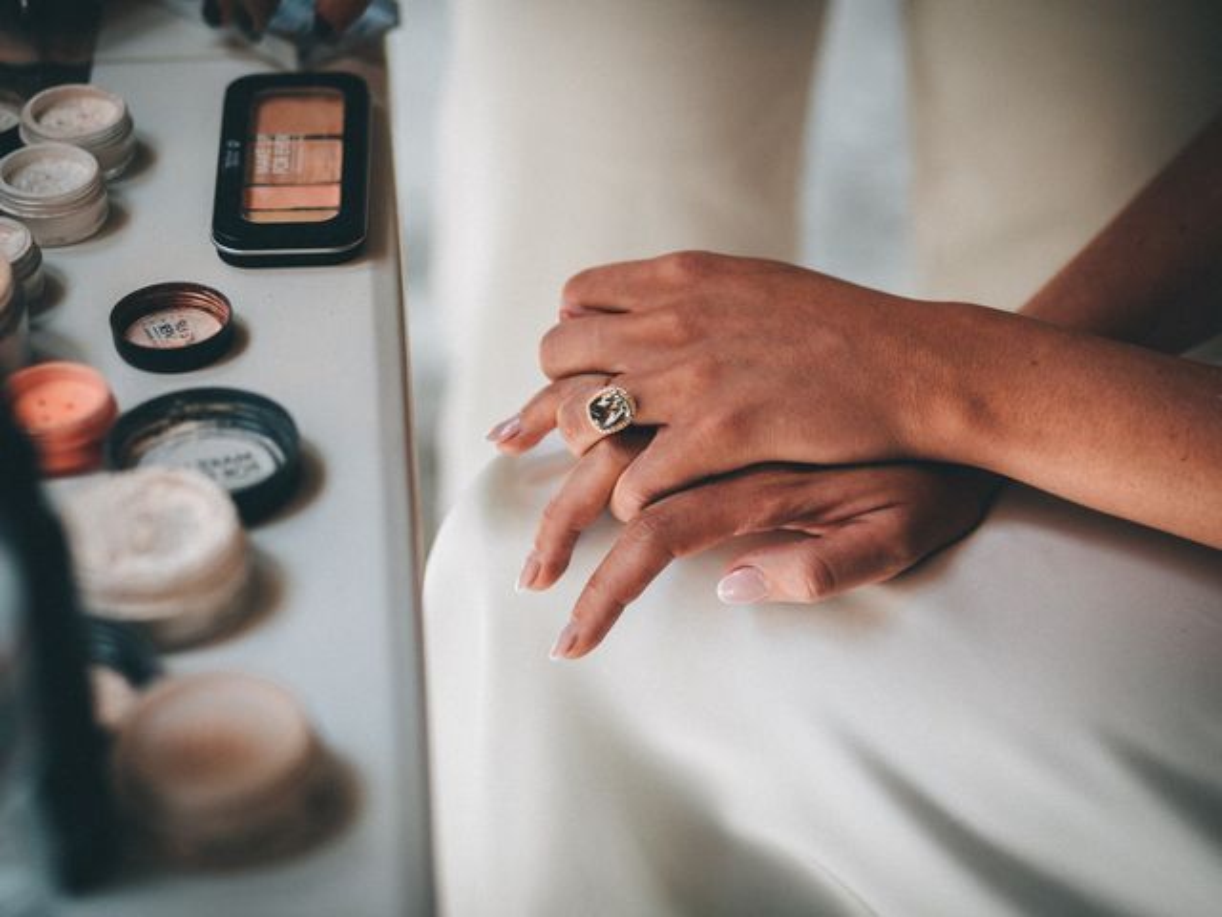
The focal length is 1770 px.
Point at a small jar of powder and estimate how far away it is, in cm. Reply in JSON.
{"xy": [159, 553], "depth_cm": 47.0}
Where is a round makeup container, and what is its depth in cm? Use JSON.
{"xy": [224, 768], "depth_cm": 43.9}
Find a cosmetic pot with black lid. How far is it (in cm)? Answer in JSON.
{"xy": [216, 444], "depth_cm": 52.8}
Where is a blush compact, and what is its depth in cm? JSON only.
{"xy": [293, 170], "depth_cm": 61.7}
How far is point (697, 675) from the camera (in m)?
0.576
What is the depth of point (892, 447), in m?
0.587
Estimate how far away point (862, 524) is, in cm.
57.3
